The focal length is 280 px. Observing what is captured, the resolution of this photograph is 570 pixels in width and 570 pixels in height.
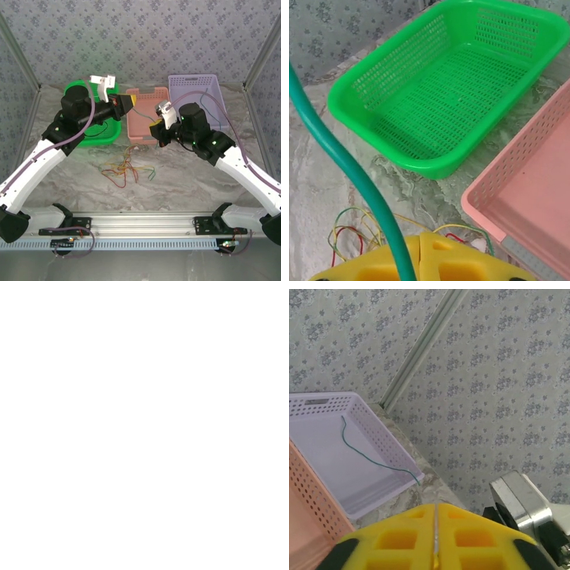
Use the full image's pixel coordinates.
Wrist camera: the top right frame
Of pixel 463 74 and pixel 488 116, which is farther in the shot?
pixel 463 74

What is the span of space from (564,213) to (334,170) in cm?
36.0

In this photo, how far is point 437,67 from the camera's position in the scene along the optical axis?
0.592 m

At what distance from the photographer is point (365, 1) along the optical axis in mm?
710

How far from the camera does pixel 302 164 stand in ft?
1.651

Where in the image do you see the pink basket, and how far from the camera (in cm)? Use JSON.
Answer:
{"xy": [530, 156], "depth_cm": 42.8}

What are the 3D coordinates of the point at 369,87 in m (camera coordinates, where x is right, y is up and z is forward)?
(-0.110, 0.096, 0.511)

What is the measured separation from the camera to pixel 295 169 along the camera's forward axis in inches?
19.66

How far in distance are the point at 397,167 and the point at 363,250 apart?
0.138 m

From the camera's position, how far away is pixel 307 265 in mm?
389

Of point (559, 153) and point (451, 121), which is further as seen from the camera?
point (451, 121)

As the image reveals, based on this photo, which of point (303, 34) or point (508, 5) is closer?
point (508, 5)

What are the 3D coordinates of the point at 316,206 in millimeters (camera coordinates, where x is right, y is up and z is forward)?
(-183, -107, 445)

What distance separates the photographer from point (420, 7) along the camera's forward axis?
834mm

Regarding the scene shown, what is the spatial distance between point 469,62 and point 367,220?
14.59 inches

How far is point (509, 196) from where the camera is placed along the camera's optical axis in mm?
401

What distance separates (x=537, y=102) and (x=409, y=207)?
286 millimetres

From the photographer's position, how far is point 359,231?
40.8 centimetres

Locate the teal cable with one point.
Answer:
(330, 147)
